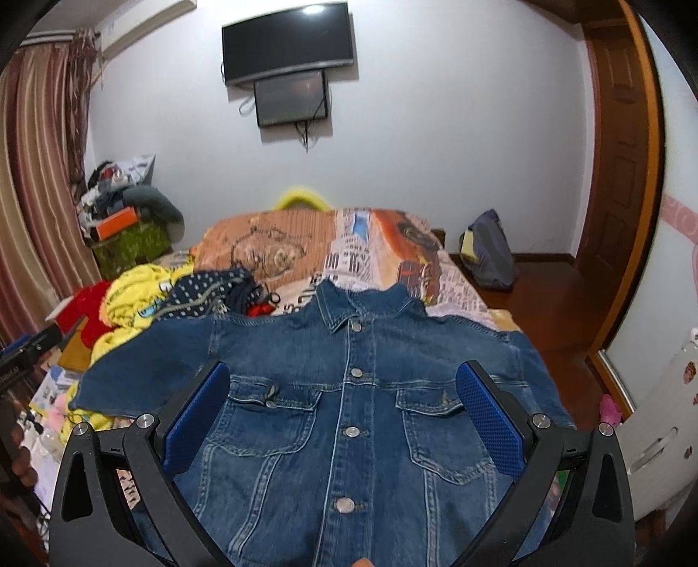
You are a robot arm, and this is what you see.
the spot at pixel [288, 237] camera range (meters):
0.81
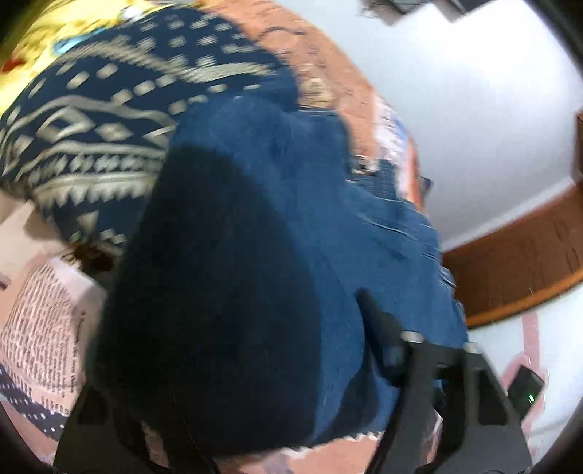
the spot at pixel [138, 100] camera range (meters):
0.08
